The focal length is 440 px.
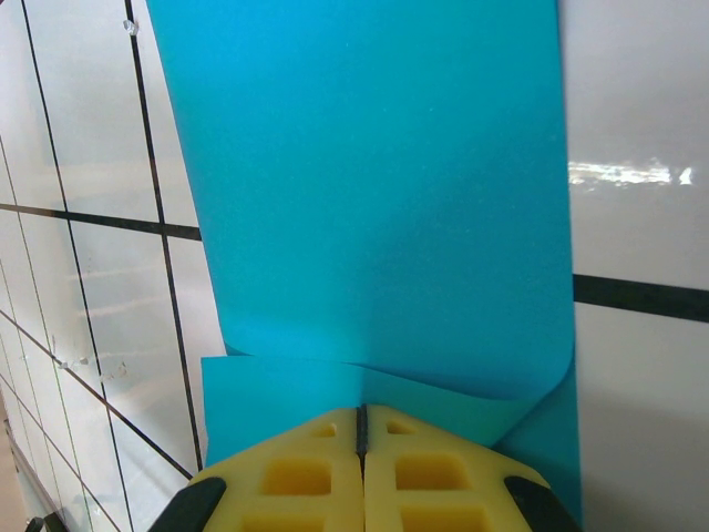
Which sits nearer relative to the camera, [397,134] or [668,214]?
[668,214]

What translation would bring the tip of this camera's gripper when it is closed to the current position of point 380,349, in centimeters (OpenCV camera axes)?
(0.3, -1.9, -0.6)

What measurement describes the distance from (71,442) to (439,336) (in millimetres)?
345

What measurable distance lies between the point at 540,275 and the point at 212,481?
56 mm

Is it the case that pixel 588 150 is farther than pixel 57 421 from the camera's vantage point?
No

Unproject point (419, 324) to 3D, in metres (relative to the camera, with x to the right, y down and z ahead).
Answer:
(0.012, 0.010, 0.080)

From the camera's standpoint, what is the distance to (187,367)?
0.15 m

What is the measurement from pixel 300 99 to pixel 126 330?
0.474 feet

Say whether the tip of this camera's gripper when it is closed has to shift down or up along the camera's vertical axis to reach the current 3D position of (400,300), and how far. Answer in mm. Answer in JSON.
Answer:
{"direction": "up", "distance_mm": 29}

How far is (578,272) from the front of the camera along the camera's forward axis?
0.06 meters

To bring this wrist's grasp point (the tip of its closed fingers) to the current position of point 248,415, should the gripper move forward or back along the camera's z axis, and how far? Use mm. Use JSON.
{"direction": "forward", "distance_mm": 26}

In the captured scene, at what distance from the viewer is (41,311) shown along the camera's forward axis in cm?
28.7

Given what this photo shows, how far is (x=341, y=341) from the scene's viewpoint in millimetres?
94

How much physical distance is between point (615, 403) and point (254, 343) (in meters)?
0.08

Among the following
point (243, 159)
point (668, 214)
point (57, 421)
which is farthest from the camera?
point (57, 421)

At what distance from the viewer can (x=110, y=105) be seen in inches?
5.83

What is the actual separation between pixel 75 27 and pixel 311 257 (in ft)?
0.45

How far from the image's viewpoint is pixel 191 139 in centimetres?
11.5

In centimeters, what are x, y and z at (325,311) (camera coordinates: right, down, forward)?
(-0.6, 0.9, 9.5)

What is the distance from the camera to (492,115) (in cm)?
6.3

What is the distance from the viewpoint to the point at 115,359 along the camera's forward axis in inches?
8.02

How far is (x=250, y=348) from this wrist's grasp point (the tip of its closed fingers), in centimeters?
4.0

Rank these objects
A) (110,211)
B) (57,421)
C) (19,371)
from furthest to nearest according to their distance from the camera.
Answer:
(19,371) > (57,421) > (110,211)

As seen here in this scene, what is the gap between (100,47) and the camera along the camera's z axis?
14.4 cm

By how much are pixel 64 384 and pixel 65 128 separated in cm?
18.7

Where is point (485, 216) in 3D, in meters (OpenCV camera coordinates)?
(0.020, -0.008, 0.067)

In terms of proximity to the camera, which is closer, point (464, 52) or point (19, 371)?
point (464, 52)
